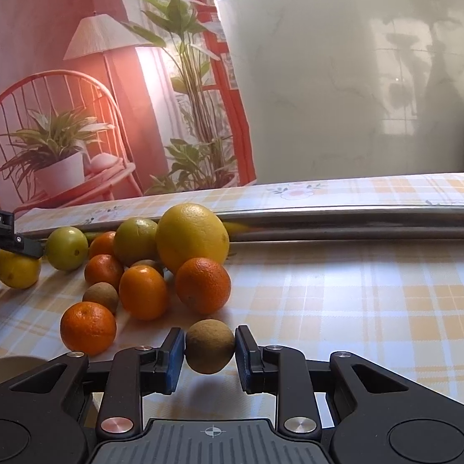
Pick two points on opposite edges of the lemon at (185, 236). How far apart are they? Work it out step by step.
True size ≈ 5.4 cm
Edges: (156, 243), (225, 228)
Size in the image = √((225 - 156)² + (243 - 228)²) = 71 px
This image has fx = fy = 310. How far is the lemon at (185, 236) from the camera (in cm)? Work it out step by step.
Depth = focal length × true size / size in the image = 310 × 5.4 / 71 = 23.6 cm
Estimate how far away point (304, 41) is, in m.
0.95
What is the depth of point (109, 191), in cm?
84.0
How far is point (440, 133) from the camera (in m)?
0.96
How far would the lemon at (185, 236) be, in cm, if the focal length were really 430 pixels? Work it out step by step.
Depth = focal length × true size / size in the image = 430 × 5.4 / 71 = 32.7 cm
